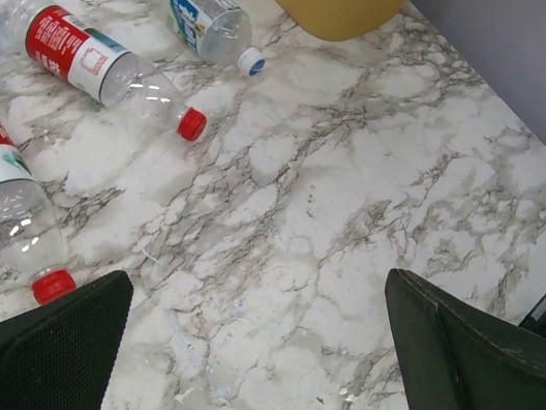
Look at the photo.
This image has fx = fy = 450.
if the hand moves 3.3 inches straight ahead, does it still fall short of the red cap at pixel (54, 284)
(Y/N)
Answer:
Y
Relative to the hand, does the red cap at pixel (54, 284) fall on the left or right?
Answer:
left
